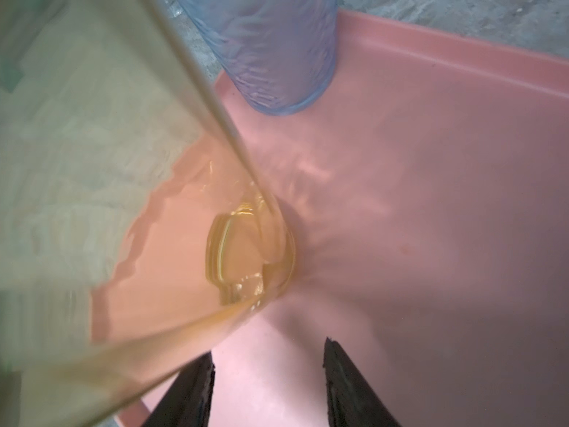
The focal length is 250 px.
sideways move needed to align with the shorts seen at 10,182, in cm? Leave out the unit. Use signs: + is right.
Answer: Shorts not visible
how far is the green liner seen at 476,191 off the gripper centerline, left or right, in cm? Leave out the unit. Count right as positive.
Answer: Not in the image
